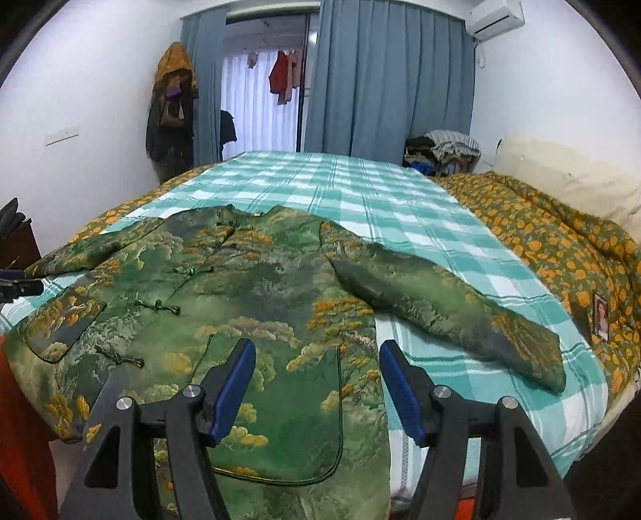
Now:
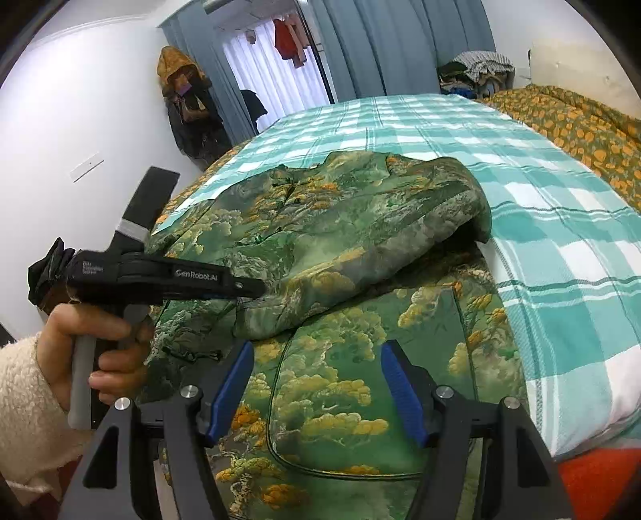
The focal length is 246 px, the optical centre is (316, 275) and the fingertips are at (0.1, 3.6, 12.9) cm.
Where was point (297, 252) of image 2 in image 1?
[222, 293]
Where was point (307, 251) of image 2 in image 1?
[231, 294]
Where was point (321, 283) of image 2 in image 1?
[235, 323]
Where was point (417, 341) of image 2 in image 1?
[299, 383]
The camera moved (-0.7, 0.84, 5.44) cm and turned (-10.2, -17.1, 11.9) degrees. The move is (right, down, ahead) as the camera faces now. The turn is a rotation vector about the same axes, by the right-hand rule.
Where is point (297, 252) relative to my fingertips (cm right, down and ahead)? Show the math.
Same point in image 1: (222, 293)
Lens distortion: small
Without the rotation = (222, 293) rotated by (10.2, 17.1, -11.9) degrees = (300, 260)
Shift in y = 260 - 252 = 8 px, too small to triangulate
Depth ≈ 25.6 cm
Right of the camera = (x - centre x) · depth / focal length = (297 - 316) · 25.6 / 246 = -2.0 cm
Down from the camera = (y - centre y) · depth / focal length = (252 - 275) · 25.6 / 246 = -2.4 cm
From the fingertips = (right, down, depth) - fingertips = (-2.0, -2.4, 25.6) - (0.1, 3.6, 12.9) = (-2.1, -6.0, 12.7) cm
Is that point where the fingertips would close? no
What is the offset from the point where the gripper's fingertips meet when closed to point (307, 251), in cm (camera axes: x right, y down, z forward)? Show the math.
Same point in image 1: (231, 294)
Lens distortion: small
Without the rotation = (231, 294) rotated by (10.2, 17.1, -11.9) degrees = (308, 259)
Shift in y = 259 - 251 = 8 px, too small to triangulate
Depth ≈ 24.8 cm
Right of the camera = (x - centre x) · depth / focal length = (307 - 316) · 24.8 / 246 = -0.9 cm
Down from the camera = (y - centre y) · depth / focal length = (251 - 275) · 24.8 / 246 = -2.4 cm
From the fingertips = (right, down, depth) - fingertips = (-0.9, -2.4, 24.8) - (0.1, 3.6, 12.9) = (-1.0, -6.0, 11.9) cm
Is that point where the fingertips would close? no
